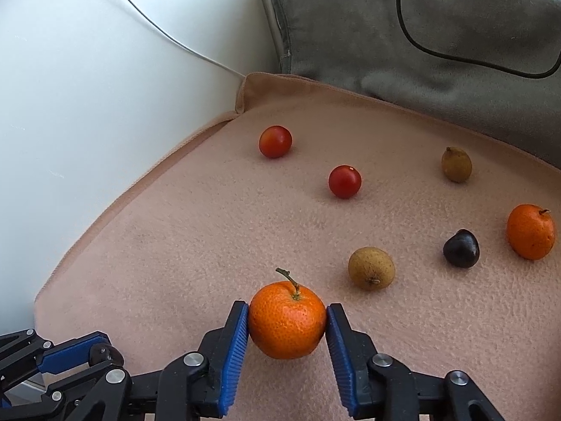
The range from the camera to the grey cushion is 205 millimetres.
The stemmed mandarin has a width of 37 millimetres.
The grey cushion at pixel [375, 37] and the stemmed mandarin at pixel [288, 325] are 288 millimetres apart.
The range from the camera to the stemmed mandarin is 105 millimetres.
